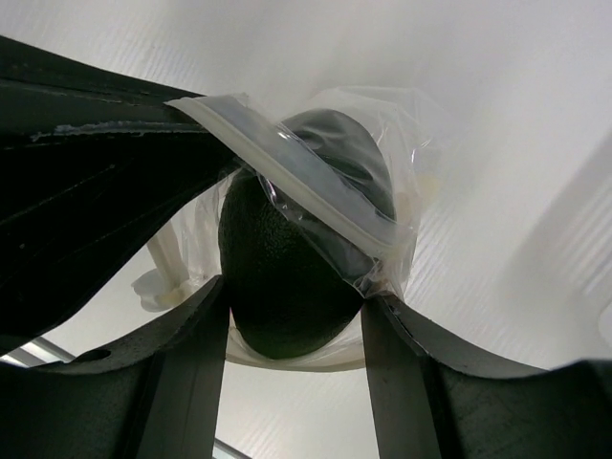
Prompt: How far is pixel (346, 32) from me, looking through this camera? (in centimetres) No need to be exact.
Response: 22 cm.

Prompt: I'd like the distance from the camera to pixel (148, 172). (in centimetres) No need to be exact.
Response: 9 cm.

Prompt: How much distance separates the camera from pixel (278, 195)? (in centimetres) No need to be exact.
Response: 11 cm.

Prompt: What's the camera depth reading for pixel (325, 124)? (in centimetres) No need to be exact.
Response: 11 cm.

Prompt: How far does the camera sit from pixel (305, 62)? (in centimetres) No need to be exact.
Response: 23 cm.

